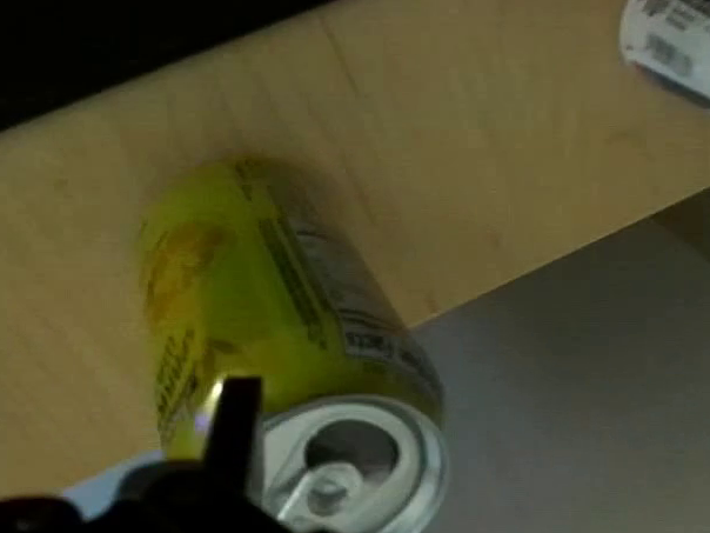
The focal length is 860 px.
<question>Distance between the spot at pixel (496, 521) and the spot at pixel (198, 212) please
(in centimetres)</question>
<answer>46.3</answer>
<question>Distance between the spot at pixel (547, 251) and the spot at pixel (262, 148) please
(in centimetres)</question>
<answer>11.7</answer>
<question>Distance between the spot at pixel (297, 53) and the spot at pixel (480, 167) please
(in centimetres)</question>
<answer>7.6</answer>
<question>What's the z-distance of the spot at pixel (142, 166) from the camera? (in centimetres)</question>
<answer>26.2</answer>
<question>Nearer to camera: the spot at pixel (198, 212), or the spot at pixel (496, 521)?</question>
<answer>spot at pixel (198, 212)</answer>
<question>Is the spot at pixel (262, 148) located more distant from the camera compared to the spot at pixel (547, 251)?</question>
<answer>No</answer>
